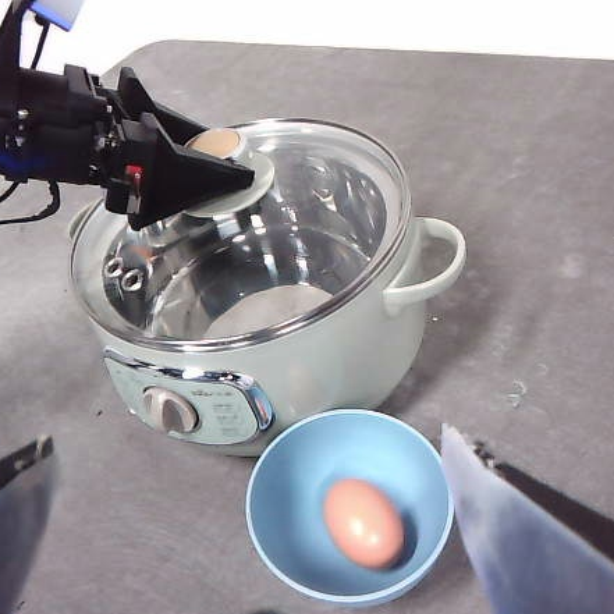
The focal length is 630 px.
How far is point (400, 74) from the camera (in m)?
0.778
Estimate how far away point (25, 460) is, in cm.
11.3
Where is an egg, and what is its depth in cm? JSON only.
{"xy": [362, 521], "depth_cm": 36.8}
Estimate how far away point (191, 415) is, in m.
0.391
